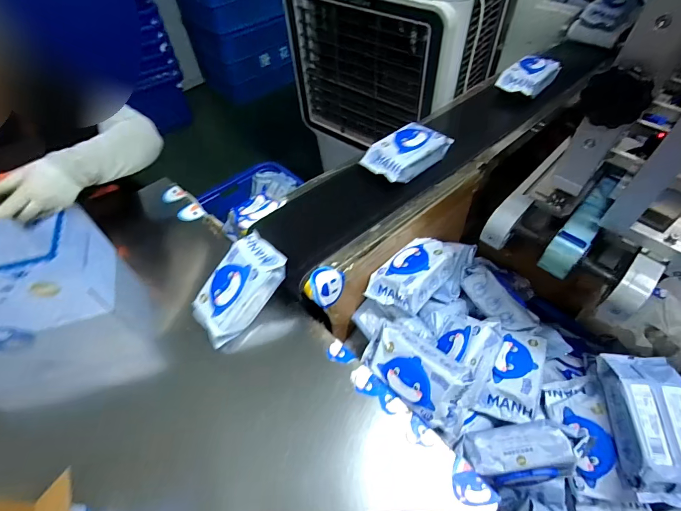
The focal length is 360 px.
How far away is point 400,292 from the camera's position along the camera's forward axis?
75.1 centimetres

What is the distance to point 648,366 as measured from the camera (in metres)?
0.667

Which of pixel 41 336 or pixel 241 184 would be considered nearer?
pixel 41 336

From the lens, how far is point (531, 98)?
124.8 centimetres

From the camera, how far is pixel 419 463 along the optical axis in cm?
59.1

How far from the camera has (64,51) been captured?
1.954m

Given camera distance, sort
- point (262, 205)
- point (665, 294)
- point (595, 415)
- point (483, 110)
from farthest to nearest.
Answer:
point (665, 294)
point (483, 110)
point (262, 205)
point (595, 415)

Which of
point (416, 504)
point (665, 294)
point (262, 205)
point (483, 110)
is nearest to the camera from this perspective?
point (416, 504)

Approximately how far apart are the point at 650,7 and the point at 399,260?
542mm

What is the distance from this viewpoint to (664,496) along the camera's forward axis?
0.578 metres

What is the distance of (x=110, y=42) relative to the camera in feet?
7.313

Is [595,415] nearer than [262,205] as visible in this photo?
Yes

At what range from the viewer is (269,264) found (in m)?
0.689

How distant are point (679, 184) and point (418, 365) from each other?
20.66 inches

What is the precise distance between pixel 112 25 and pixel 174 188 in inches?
75.14

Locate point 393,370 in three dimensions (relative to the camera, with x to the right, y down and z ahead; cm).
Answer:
(10.0, 21.3, 66.8)

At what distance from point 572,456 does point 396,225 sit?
506 mm

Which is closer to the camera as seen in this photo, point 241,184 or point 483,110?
point 483,110

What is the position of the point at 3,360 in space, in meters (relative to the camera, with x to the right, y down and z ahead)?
(-0.772, 0.241, 0.821)

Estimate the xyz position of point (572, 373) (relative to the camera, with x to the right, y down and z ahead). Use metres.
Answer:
(0.521, 0.265, 0.804)

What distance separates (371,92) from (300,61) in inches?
14.43

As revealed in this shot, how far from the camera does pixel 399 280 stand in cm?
75.8

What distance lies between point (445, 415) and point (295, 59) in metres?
1.627
